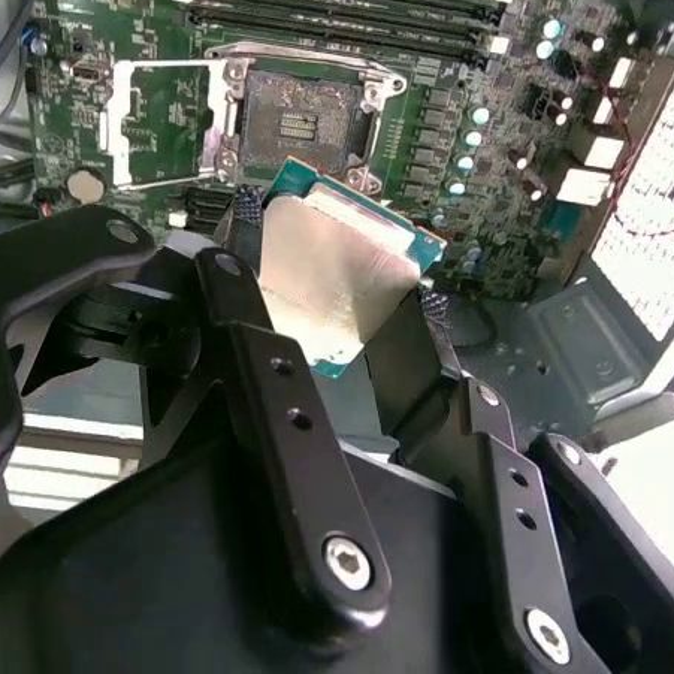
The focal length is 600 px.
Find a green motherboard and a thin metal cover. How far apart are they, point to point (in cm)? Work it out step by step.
Green motherboard: pixel (416, 76), depth ~ 29.9 cm
Thin metal cover: pixel (334, 284), depth ~ 15.0 cm
Difference in the image plane ~ 12.5 cm
Depth difference = 29.9 - 15.0 = 14.9 cm
Straight-line distance = sqrt(difference in the image plane**2 + depth difference**2) = sqrt(12.5**2 + 14.9**2) = 19.4 cm
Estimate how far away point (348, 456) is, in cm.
8.7
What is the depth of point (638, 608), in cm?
8.5
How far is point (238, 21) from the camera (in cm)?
28.4
